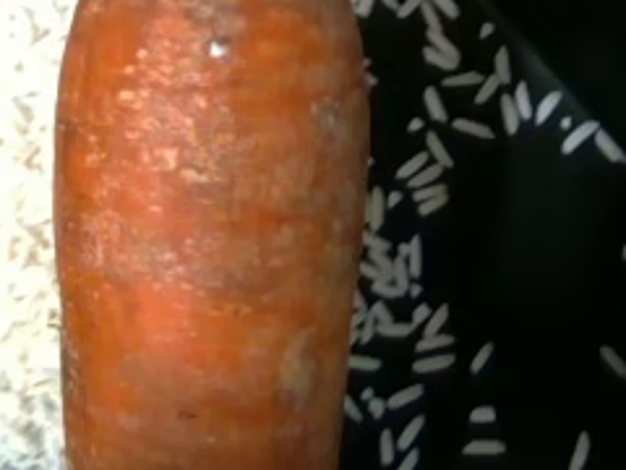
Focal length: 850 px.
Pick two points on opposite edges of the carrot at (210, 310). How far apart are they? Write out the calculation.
Actual size ~ 2.4 cm
Opposite edges: (63, 310), (350, 310)
Size in pixels = 350 - 63 = 287 px
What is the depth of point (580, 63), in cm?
13.9
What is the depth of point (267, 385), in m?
0.068
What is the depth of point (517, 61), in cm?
14.3
